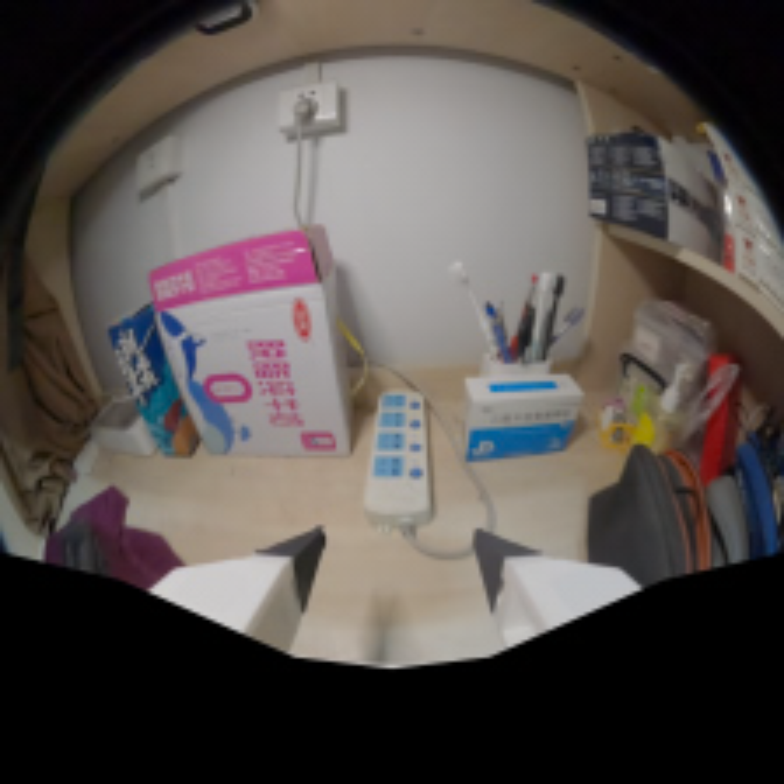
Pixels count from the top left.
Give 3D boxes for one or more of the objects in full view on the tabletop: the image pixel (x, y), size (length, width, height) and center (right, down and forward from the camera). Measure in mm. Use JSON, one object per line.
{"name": "white power strip", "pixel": [400, 467], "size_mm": [202, 68, 38], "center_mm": [11, 79, 370]}

